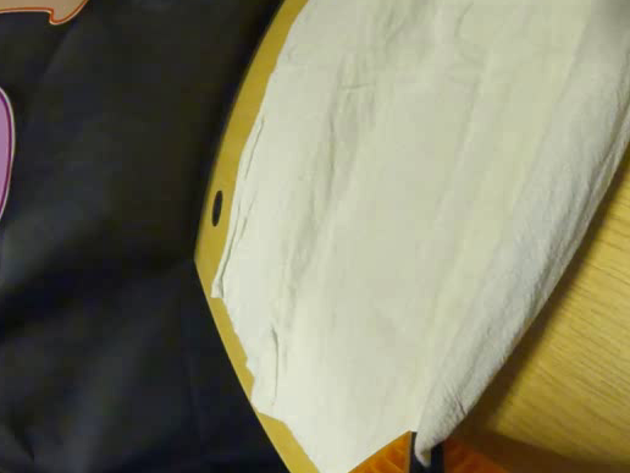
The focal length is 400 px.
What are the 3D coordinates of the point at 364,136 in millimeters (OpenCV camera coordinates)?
(24, -61, 202)

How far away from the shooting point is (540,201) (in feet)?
0.334

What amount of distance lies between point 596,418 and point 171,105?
61.2 cm

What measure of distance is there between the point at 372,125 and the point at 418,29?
64 mm

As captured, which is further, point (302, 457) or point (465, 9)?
point (302, 457)

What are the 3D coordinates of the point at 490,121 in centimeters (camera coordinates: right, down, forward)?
(6.1, -5.0, 12.7)

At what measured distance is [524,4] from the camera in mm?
116

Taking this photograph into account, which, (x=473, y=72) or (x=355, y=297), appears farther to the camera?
(x=355, y=297)

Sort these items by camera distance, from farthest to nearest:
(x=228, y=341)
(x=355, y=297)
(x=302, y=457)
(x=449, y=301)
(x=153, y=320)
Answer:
(x=153, y=320) > (x=228, y=341) > (x=302, y=457) > (x=355, y=297) > (x=449, y=301)

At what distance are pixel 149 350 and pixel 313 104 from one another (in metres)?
0.524

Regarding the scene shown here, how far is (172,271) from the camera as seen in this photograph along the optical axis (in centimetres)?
63.1

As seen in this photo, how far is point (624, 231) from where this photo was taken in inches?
3.26

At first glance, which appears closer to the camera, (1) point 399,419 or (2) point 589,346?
(2) point 589,346

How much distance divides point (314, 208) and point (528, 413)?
6.91 inches

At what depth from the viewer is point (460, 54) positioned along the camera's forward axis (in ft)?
0.475

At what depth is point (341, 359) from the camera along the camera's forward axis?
7.75 inches

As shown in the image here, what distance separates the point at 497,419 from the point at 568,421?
29mm

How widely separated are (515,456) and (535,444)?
11 millimetres

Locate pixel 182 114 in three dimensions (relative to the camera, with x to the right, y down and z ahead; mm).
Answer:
(-212, -208, 548)

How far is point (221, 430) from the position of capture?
2.059ft

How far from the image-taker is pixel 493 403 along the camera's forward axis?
0.114m

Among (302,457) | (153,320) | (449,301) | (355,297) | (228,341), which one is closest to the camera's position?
(449,301)

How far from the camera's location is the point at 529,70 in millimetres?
113
